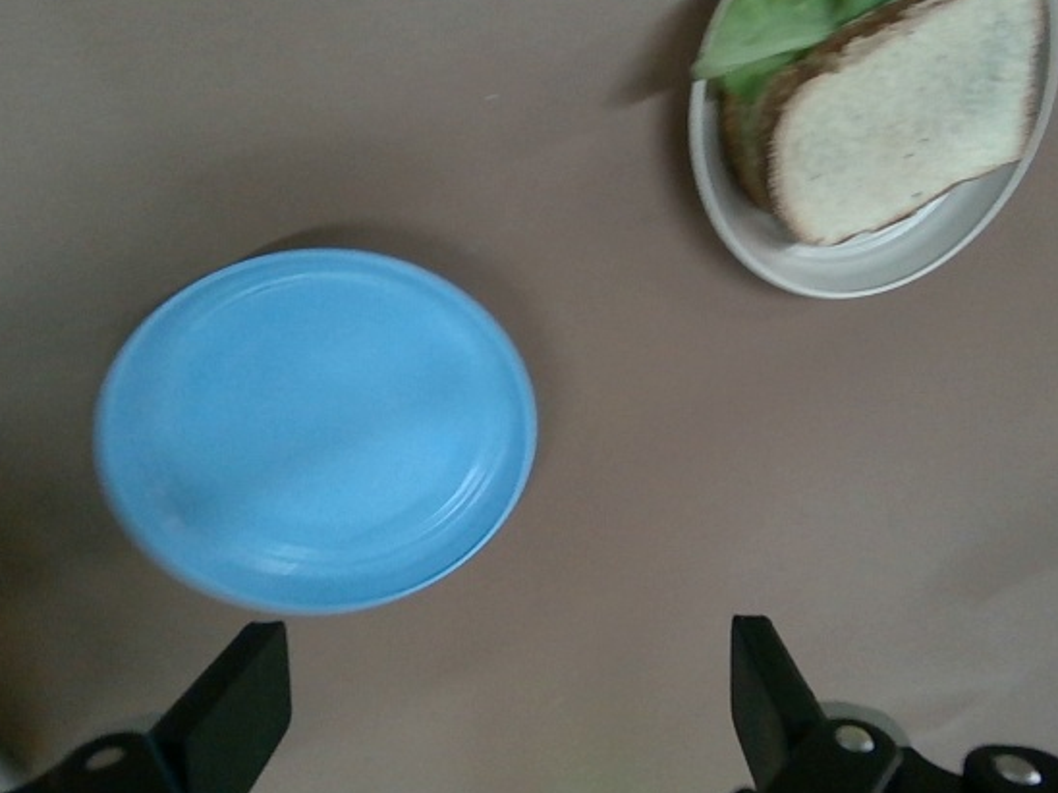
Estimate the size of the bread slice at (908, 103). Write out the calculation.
Real size ~ 15.0 cm
Edge pixels: (745, 189), (1042, 33)
Size in the image = sqrt((1042 - 745)**2 + (189 - 33)**2) = 335 px
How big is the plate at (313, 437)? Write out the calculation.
Real size ~ 20.4 cm
Edge pixels: (95, 431), (535, 431)
Size in the image = 535 - 95 = 440 px
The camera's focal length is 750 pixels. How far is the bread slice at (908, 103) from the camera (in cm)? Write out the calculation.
Depth = focal length * real size / size in the image = 750 * 15.0 / 335 = 33.6 cm
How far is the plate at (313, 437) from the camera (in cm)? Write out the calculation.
Depth = focal length * real size / size in the image = 750 * 20.4 / 440 = 34.8 cm
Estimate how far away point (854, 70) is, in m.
0.326
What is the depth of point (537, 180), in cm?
36.2
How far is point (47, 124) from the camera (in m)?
0.302
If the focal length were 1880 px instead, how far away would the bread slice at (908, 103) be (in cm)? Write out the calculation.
Depth = focal length * real size / size in the image = 1880 * 15.0 / 335 = 84.2 cm
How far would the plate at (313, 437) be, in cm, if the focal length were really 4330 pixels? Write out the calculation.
Depth = focal length * real size / size in the image = 4330 * 20.4 / 440 = 200.8 cm
